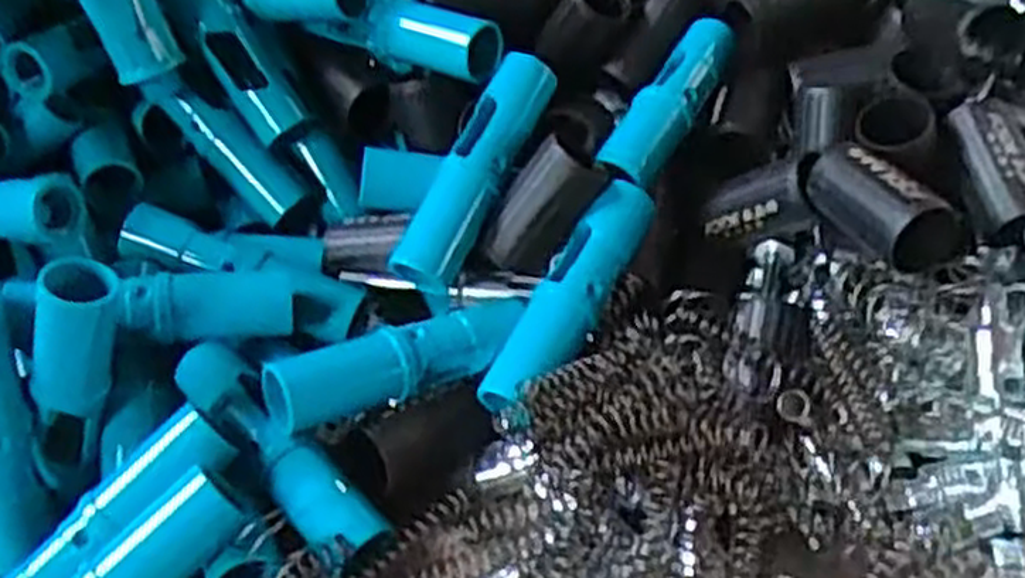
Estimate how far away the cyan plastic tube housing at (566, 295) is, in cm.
46.5
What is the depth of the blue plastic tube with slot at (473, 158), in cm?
49.0
